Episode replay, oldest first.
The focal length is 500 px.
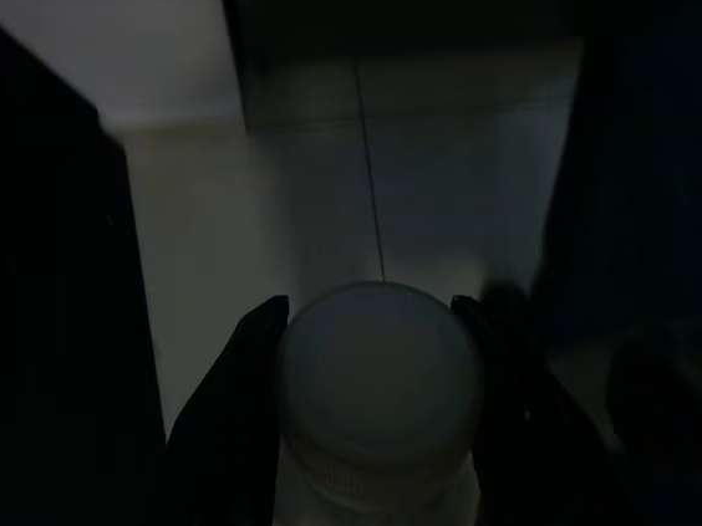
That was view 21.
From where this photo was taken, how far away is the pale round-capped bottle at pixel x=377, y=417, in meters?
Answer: 0.080
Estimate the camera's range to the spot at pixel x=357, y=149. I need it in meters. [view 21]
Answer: 0.672
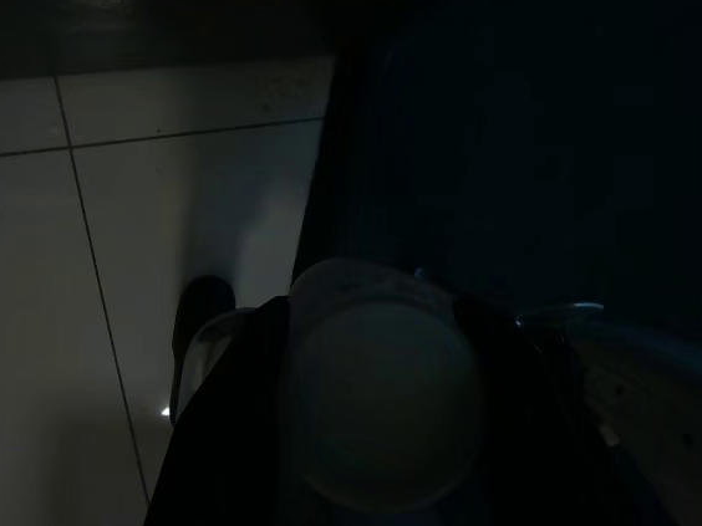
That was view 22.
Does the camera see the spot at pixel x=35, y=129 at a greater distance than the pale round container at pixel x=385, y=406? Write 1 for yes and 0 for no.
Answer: 1
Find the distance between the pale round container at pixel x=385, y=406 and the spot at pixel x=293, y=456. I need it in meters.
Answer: 0.019
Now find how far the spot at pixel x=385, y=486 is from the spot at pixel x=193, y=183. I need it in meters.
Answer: 0.542
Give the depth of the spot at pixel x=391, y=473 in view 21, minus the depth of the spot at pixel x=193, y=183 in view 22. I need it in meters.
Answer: -0.501
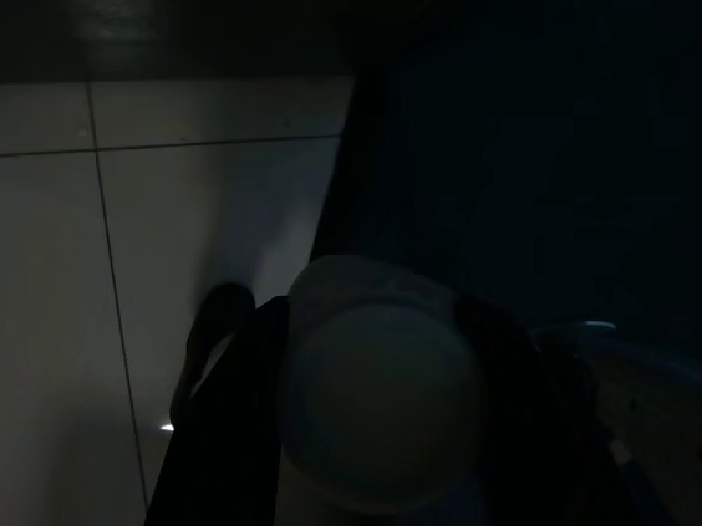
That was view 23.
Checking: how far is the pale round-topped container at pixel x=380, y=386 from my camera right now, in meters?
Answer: 0.088
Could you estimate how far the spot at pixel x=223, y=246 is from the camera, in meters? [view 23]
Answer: 0.610
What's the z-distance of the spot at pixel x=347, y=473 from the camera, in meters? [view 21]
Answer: 0.078
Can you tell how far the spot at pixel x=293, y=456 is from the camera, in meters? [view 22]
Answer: 0.090
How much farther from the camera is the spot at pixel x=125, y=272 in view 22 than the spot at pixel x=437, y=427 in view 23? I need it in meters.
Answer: 0.480
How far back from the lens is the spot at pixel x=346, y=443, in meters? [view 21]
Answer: 0.077
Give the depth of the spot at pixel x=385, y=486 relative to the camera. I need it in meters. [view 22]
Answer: 0.087
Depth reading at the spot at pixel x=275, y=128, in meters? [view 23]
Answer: 0.615
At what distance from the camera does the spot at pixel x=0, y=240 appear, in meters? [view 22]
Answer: 0.532
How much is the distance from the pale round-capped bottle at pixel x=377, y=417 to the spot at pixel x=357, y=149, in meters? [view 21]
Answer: 0.618
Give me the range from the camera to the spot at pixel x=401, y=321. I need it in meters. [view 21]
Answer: 0.090
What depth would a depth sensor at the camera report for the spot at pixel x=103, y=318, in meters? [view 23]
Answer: 0.584
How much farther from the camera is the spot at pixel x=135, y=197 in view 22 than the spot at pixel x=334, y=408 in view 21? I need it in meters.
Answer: 0.480
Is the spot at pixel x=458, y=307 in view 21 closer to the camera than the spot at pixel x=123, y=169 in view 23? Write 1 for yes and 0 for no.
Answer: 1
